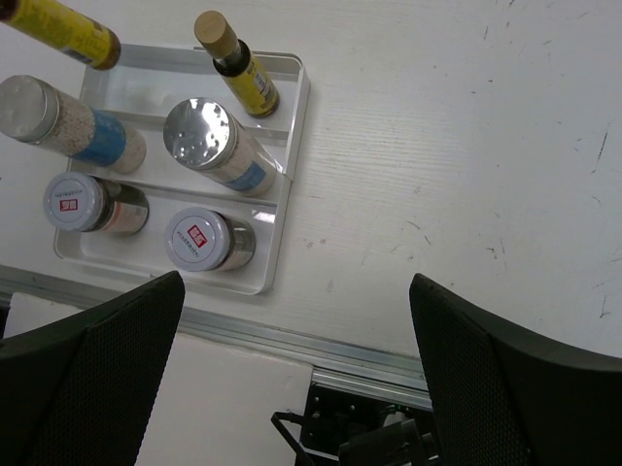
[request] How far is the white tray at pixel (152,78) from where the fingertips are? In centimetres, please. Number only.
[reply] 44
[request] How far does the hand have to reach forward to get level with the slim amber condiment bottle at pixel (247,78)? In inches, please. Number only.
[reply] 10
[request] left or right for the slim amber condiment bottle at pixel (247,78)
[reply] left
